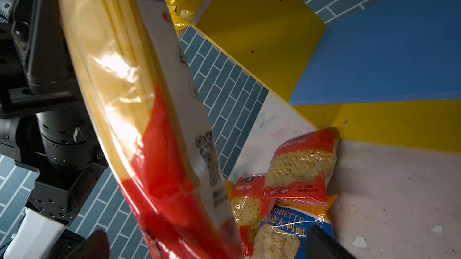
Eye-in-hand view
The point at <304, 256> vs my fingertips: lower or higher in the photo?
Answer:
lower
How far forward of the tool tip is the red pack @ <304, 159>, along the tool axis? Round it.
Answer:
30cm
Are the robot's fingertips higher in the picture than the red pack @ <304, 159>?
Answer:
no
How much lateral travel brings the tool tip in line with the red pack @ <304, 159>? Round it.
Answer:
right by 22cm
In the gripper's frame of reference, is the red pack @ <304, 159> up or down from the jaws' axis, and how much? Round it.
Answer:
down by 19cm
